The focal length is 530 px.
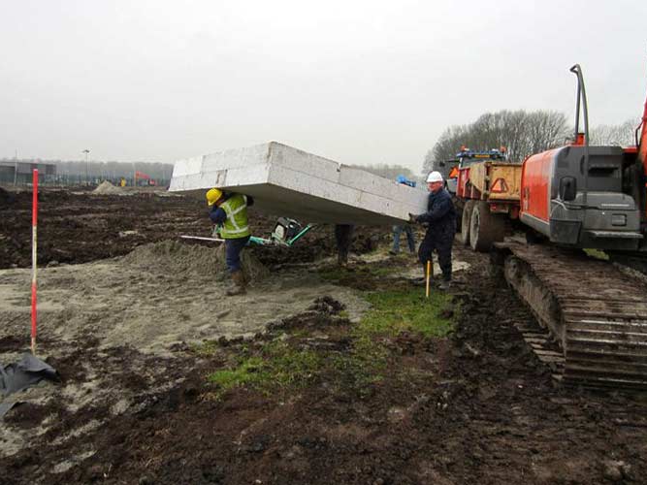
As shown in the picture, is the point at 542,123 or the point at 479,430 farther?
the point at 542,123

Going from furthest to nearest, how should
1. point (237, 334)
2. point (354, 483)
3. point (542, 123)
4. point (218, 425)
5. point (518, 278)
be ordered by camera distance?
point (542, 123) > point (518, 278) > point (237, 334) > point (218, 425) > point (354, 483)

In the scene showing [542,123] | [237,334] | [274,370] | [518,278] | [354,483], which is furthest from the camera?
[542,123]

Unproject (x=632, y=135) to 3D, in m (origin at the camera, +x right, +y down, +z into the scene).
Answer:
(3.57, -1.24, 6.21)

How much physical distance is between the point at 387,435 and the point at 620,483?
138 centimetres

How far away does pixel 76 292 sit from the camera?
7484 mm

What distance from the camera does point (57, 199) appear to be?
92.5 ft

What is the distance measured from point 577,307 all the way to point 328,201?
10.7ft

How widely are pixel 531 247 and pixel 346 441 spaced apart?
4.48 meters

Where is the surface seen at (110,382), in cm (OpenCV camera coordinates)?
(-178, 117, 443)

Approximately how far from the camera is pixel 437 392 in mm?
4361

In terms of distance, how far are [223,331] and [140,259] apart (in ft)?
14.7

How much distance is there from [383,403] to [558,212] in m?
2.80

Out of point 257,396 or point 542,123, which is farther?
point 542,123

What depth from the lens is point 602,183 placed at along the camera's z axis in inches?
222

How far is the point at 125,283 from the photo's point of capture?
26.6ft

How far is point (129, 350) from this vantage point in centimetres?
524

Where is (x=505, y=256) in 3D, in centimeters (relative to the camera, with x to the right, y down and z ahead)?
(279, 21, 820)

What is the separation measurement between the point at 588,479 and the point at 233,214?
5.62 meters

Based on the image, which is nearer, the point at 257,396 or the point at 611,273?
the point at 257,396

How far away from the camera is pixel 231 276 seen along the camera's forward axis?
27.3ft

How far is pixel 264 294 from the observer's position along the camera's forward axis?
25.5 ft

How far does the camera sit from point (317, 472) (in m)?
3.11
